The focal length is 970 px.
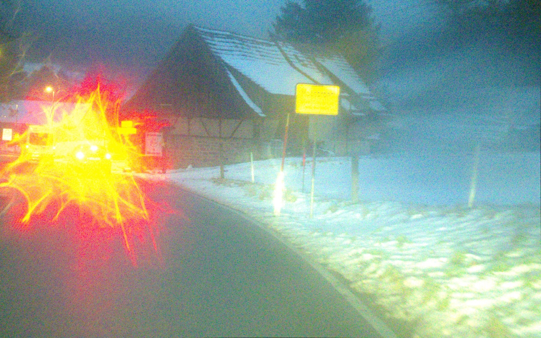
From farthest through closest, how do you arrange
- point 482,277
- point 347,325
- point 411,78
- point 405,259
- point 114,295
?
point 411,78, point 405,259, point 114,295, point 482,277, point 347,325

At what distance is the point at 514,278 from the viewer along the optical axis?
8879 millimetres

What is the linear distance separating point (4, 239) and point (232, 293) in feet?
24.0

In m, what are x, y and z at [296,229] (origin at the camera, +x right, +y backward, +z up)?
(0.51, -17.57, -1.16)

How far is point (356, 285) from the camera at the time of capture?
35.6 ft

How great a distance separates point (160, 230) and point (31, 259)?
4919 millimetres

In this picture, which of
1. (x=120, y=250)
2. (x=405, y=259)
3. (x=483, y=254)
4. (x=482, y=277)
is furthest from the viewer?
(x=120, y=250)

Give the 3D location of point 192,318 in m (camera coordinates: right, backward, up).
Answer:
(-0.69, -8.72, -1.37)

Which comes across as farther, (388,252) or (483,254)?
(388,252)

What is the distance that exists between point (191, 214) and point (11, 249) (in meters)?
6.85

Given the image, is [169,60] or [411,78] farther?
[169,60]

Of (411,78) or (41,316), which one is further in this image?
(411,78)

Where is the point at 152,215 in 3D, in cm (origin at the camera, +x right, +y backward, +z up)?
(-256, -2133, -109)

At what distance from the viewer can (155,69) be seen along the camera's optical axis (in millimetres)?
53550

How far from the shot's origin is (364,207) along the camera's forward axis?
68.7ft

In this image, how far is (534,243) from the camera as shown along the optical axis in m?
10.5

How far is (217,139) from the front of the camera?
185 ft

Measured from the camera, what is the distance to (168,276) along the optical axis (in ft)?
37.2

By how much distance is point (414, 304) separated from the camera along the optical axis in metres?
9.02

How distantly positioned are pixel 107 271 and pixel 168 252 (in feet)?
6.41

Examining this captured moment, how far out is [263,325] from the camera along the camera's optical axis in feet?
27.8

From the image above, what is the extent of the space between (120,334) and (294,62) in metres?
12.8

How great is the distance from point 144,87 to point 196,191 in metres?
21.7
